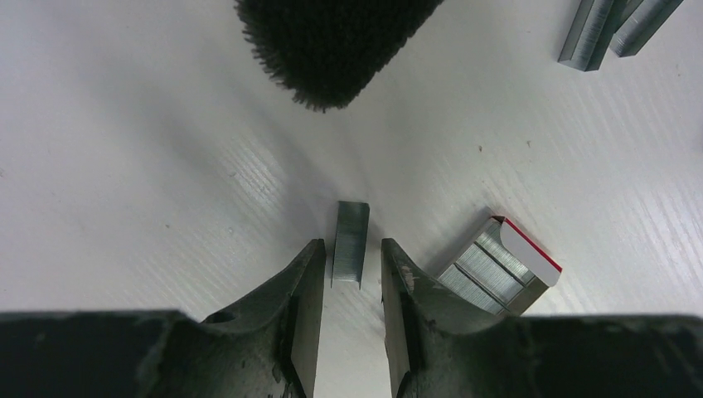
**What is the distance between the surface at <537, 152> and the surface at <341, 247>, measured point to point? Roughly is fine. Answer in a sentence.**
The segment joining the surface at <537, 152> and the surface at <341, 247> has a length of 91mm.

**Estimate how far from the lens the surface at <187, 81> is. Roughly is fine. Answer in a sentence.**
Looking through the camera, the surface at <187, 81> is about 131mm away.

**Which object has the greater depth, the surface at <255, 193> or the surface at <624, 301>? Answer in a sentence.**
Of the surface at <255, 193> and the surface at <624, 301>, the one farther from the camera is the surface at <624, 301>.

**How far is the surface at <537, 152> from where the picture was taken? Roughly is fine. Answer in a sentence.**
The range from the camera to the surface at <537, 152> is 149mm.

**Quick one: depth of the surface at <655, 269>? Roughly is fine. Answer in a sentence.**
The depth of the surface at <655, 269> is 169mm.

**how far away is the surface at <419, 108> from the surface at <655, 269>
Roughly is fine. Answer in a sentence.**
Measured point to point, the surface at <655, 269> and the surface at <419, 108> are 139mm apart.

**Please give distance of the surface at <624, 301> from the surface at <187, 81>. Roughly is fine. Answer in a sentence.**
From the surface at <624, 301> to the surface at <187, 81> it is 217mm.

